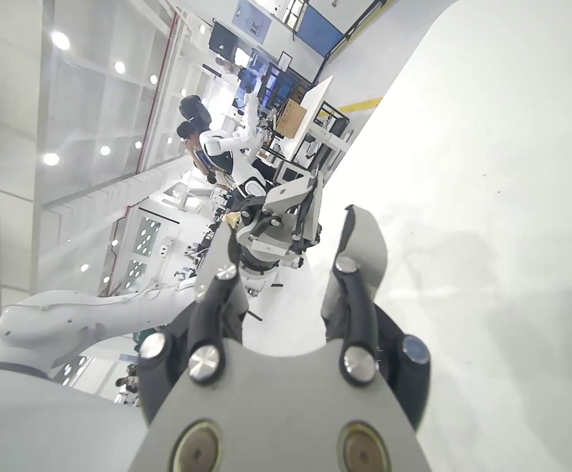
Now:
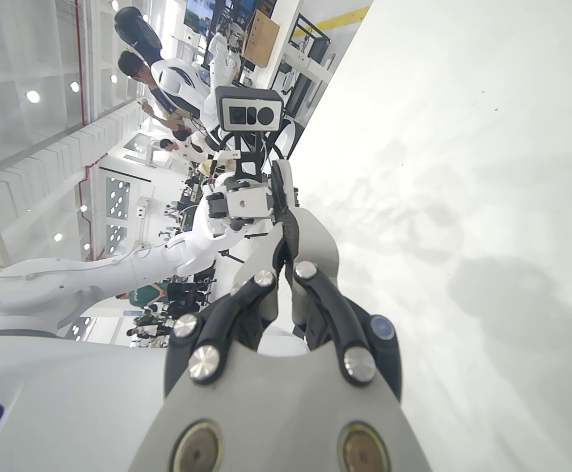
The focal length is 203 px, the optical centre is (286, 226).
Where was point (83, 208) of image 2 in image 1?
[114, 242]
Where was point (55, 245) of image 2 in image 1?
[79, 275]
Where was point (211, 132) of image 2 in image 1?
[239, 186]
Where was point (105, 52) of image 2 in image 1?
[168, 122]
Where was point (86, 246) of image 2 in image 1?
[106, 278]
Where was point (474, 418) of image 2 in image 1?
out of view
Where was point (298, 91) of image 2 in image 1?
[320, 156]
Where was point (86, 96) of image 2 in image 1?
[145, 152]
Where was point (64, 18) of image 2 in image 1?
[143, 97]
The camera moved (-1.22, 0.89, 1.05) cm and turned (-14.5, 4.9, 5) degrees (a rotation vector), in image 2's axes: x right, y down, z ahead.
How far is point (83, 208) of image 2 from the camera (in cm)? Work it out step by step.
Same point in image 1: (114, 242)
Lens distortion: too large to triangulate
Depth by eye ≈ 474.3 cm
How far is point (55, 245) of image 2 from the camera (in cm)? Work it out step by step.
Same point in image 1: (79, 275)
Lens distortion: too large to triangulate
Depth by eye ≈ 429.1 cm
